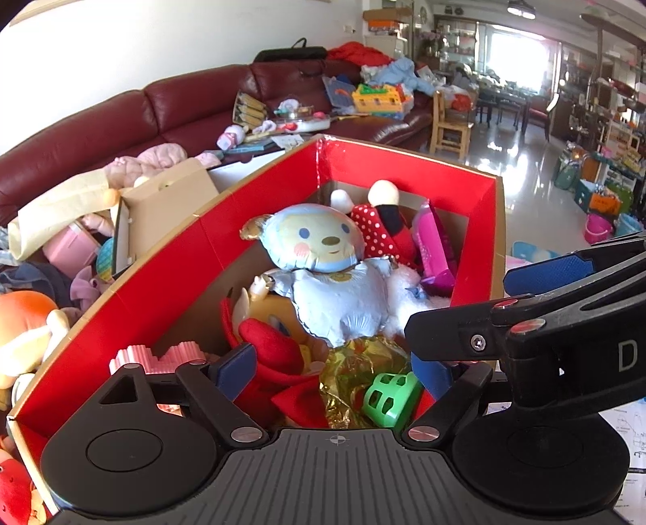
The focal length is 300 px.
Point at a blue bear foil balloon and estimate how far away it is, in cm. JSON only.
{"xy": [323, 259], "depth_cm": 26.1}
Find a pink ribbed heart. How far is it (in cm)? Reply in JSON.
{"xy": [163, 361], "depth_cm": 20.7}
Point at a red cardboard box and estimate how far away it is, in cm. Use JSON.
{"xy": [154, 291], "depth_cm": 22.4}
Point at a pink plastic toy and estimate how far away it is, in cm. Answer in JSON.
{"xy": [434, 242], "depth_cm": 30.2}
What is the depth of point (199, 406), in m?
0.070
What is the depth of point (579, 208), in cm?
183.1
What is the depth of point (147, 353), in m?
0.192
